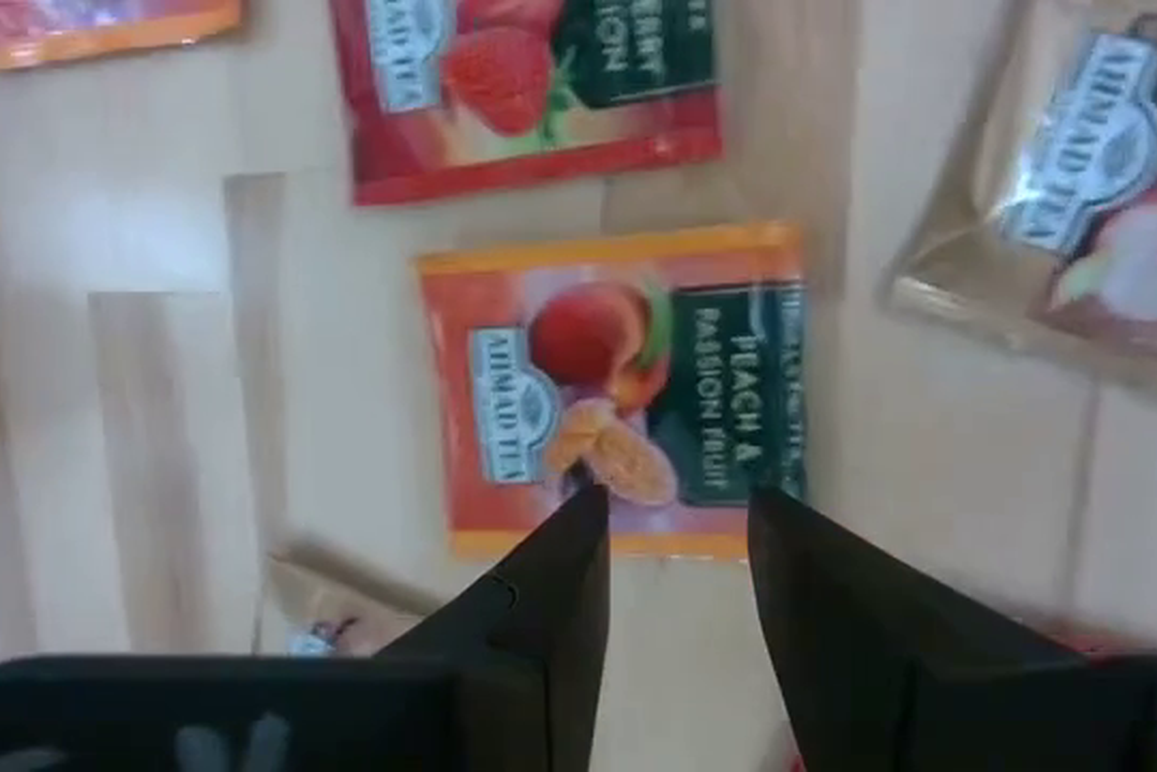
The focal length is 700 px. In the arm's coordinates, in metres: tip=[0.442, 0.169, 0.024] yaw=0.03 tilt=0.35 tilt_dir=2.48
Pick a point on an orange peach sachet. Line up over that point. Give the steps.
Orange peach sachet: pixel (615, 387)
Where the gripper would land: (704, 466)
Offset right in the picture ≈ -0.019 m
Offset up in the picture ≈ 0.015 m
Picture right, in the arm's axes = (cos(yaw), sin(yaw)) = (cos(0.03), sin(0.03)) = (1.000, 0.030)
Picture up, in the arm's axes = (-sin(yaw), cos(yaw)) = (-0.030, 1.000)
Move = offset right · picture right + offset up · picture up = -0.019 · (1.000, 0.030) + 0.015 · (-0.030, 1.000) = (-0.019, 0.014) m
Goal = tip + move = (0.442, 0.169) + (-0.019, 0.014) = (0.423, 0.183) m
Distance to move = √((-0.019)² + 0.014²) = 0.024 m
Lined up before moving (within 0.02 m)? 0.024 ≥ 0.02, so no
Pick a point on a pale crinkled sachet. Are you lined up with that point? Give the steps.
Pale crinkled sachet: pixel (1125, 215)
Where the gripper would land: (704, 466)
Offset right in the picture ≈ 0.065 m
Offset up in the picture ≈ 0.046 m
Picture right, in the arm's axes = (cos(yaw), sin(yaw)) = (cos(0.03), sin(0.03)) = (1.000, 0.030)
Picture up, in the arm's axes = (-sin(yaw), cos(yaw)) = (-0.030, 1.000)
Move = offset right · picture right + offset up · picture up = 0.065 · (1.000, 0.030) + 0.046 · (-0.030, 1.000) = (0.064, 0.048) m
Goal = tip + move = (0.442, 0.169) + (0.064, 0.048) = (0.506, 0.217) m
Distance to move = √(0.064² + 0.048²) = 0.080 m
Lined up (within 0.02 m)? 0.080 ≥ 0.02, so no
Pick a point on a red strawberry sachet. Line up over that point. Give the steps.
Red strawberry sachet: pixel (532, 91)
Where the gripper would land: (704, 466)
Offset right in the picture ≈ -0.034 m
Offset up in the picture ≈ 0.071 m
Picture right, in the arm's axes = (cos(yaw), sin(yaw)) = (cos(0.03), sin(0.03)) = (1.000, 0.030)
Picture up, in the arm's axes = (-sin(yaw), cos(yaw)) = (-0.030, 1.000)
Move = offset right · picture right + offset up · picture up = -0.034 · (1.000, 0.030) + 0.071 · (-0.030, 1.000) = (-0.036, 0.070) m
Goal = tip + move = (0.442, 0.169) + (-0.036, 0.070) = (0.406, 0.239) m
Distance to move = √((-0.036)² + 0.070²) = 0.079 m
Lined up before moving (within 0.02 m)? 0.079 ≥ 0.02, so no
